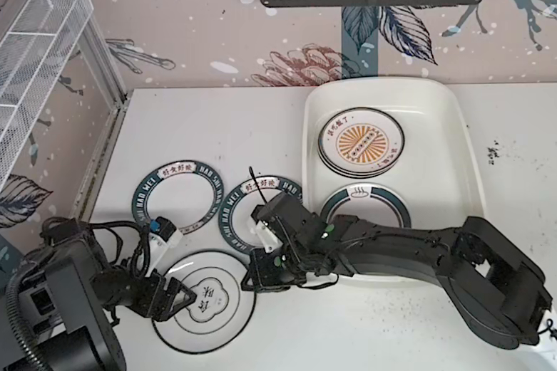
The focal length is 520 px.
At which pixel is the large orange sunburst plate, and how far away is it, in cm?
(355, 143), 110.3 cm
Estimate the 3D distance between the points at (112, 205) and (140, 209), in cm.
6.3
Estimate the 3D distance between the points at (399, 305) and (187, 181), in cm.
49.5
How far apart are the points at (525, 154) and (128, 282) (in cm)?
80.6
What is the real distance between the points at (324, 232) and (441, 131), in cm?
49.5
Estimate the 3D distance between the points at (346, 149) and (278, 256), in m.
0.329
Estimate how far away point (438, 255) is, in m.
0.586
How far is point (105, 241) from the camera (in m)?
0.811
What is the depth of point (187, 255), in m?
0.941
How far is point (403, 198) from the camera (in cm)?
102.4
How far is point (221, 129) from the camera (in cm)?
117.5
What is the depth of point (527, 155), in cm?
110.1
